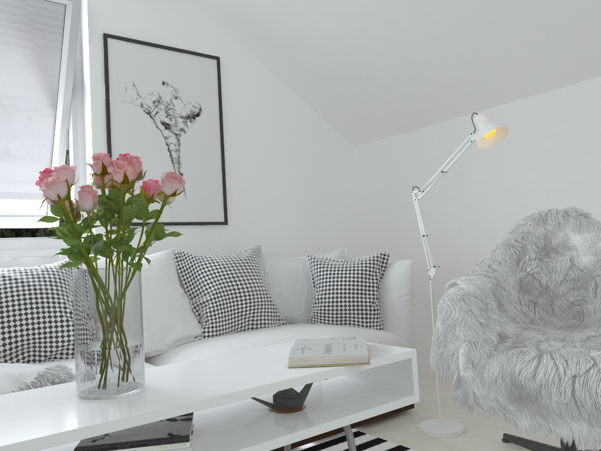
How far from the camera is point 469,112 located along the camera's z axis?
316 centimetres

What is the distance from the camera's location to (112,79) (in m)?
2.89

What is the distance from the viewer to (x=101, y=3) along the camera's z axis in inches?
114

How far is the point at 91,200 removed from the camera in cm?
118

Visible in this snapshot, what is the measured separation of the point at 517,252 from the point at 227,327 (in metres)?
1.36

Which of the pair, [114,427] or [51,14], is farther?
[51,14]

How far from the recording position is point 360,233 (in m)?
3.95

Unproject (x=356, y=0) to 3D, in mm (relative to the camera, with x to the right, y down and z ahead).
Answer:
(295, -1183, 2743)

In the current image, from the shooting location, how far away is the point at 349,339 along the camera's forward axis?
164 cm

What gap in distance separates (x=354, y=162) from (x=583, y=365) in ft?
8.59

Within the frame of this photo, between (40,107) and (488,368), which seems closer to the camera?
(488,368)

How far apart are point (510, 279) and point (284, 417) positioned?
119cm

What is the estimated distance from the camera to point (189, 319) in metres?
2.44

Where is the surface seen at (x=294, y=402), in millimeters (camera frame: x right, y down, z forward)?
(-16, 499, 1466)

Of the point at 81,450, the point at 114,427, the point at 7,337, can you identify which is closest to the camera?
the point at 114,427

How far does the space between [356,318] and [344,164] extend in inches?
60.5

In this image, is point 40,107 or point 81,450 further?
point 40,107

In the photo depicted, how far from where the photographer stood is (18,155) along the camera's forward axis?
2891 millimetres

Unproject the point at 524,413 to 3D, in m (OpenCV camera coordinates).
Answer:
(0.69, 0.58, 1.61)

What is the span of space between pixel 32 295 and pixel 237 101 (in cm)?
180

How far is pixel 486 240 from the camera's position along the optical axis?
3.10 m

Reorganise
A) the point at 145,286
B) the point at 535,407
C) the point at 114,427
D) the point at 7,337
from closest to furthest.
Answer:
the point at 114,427 → the point at 535,407 → the point at 7,337 → the point at 145,286

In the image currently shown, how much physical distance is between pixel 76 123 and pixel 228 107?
3.03 ft
